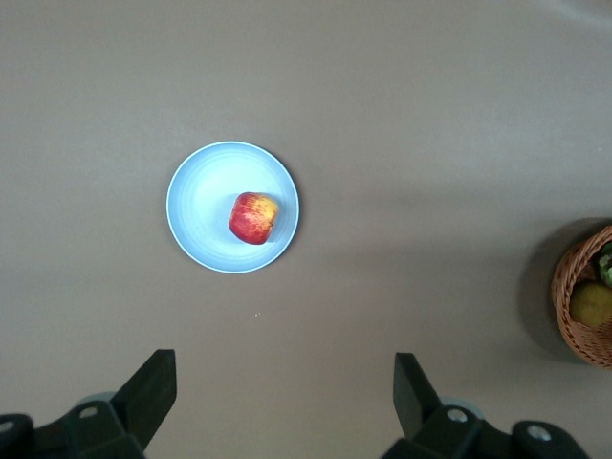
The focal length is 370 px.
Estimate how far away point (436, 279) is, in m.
0.605
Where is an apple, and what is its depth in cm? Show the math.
Location: (255, 209)
Endpoints: (245, 241), (261, 193)
Size in pixels = sqrt((261 - 245)^2 + (241 - 193)^2) = 51 px
Actual size: about 7.1 cm
Distance from the camera = focal length * actual size / size in pixels = 370 * 7.1 / 51 = 51.5 cm
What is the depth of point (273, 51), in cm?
54.8
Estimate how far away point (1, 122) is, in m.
0.557
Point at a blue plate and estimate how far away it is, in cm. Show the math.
Location: (224, 169)
Endpoints: (166, 207), (298, 207)
Size in pixels = 298 - 166 = 132 px
Actual size: about 19.9 cm
Distance from the camera = focal length * actual size / size in pixels = 370 * 19.9 / 132 = 55.8 cm
